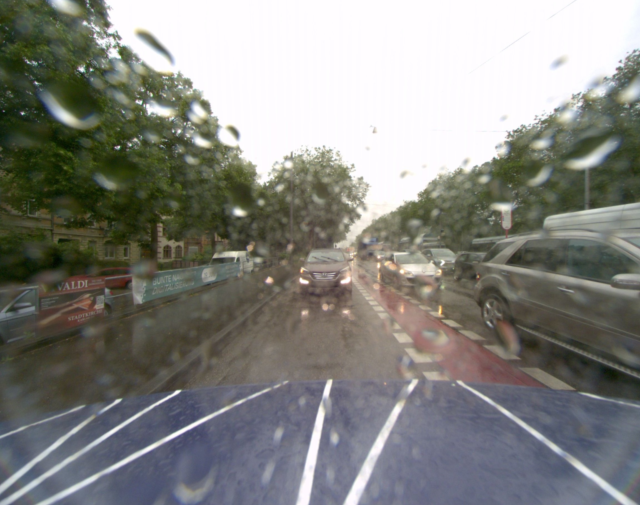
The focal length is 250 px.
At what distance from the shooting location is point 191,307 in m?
8.55

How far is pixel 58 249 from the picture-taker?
1887 cm

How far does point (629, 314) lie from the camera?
2328 millimetres

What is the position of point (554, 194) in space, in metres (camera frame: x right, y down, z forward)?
(30.26, -7.41, 31.40)

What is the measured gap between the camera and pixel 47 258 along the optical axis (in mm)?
18041

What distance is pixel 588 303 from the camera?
268 cm

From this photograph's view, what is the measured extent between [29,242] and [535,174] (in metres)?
56.2

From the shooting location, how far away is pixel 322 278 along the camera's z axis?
831 centimetres

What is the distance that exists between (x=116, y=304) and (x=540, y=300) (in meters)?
7.64

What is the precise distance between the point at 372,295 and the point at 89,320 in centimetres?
765

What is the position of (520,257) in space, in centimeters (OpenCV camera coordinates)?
(329, 7, 400)

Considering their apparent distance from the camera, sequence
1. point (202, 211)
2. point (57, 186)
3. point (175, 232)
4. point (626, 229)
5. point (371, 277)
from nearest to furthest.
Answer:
point (626, 229)
point (57, 186)
point (371, 277)
point (202, 211)
point (175, 232)

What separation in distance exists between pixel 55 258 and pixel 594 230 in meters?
28.0

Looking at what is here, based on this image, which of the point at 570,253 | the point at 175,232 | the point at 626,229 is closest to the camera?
the point at 570,253

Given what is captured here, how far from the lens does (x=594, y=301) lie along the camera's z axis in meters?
2.67

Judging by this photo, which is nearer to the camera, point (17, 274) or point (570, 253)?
point (570, 253)

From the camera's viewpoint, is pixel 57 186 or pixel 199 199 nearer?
pixel 57 186

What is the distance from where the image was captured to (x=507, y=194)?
116ft

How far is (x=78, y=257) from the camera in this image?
19581mm

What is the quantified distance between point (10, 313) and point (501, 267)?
963cm

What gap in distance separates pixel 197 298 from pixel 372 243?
3561 centimetres

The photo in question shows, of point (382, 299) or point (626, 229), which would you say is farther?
point (382, 299)

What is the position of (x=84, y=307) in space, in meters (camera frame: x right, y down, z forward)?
(-4.35, 1.03, 4.87)
